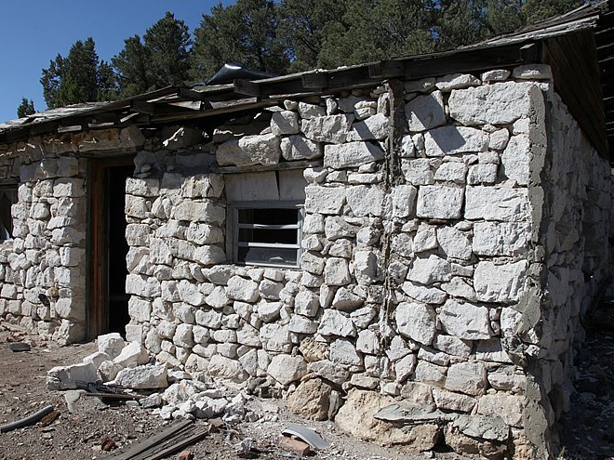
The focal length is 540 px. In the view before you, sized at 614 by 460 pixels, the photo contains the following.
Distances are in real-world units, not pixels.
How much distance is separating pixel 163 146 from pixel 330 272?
255cm

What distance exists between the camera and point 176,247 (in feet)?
18.8

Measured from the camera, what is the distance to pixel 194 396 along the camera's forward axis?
16.1 feet

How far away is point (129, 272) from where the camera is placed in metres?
6.19

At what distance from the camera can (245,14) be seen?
1987 cm

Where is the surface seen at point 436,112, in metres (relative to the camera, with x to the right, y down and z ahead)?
(1.00, -0.91, 4.28)

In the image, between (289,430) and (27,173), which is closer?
(289,430)

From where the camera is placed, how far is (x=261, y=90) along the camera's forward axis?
5.07 meters

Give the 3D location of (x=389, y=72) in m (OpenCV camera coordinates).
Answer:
(0.64, -1.23, 4.30)

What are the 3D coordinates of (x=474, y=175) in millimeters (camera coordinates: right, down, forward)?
(1240, -406, 4117)

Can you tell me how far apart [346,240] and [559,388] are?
7.01ft

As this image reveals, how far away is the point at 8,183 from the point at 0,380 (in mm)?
3757

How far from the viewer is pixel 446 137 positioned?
4.25 m

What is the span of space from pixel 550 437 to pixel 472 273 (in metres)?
1.31

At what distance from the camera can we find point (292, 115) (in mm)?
4922

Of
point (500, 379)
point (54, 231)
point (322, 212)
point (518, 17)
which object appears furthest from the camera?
point (518, 17)

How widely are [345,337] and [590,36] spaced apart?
4.28 m

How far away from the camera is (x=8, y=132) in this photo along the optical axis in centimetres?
721

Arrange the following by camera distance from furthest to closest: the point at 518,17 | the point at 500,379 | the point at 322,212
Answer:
the point at 518,17, the point at 322,212, the point at 500,379

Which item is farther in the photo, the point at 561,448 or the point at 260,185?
the point at 260,185

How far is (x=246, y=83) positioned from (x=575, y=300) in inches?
153

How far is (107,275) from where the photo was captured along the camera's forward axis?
277 inches

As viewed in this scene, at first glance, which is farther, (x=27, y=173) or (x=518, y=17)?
(x=518, y=17)
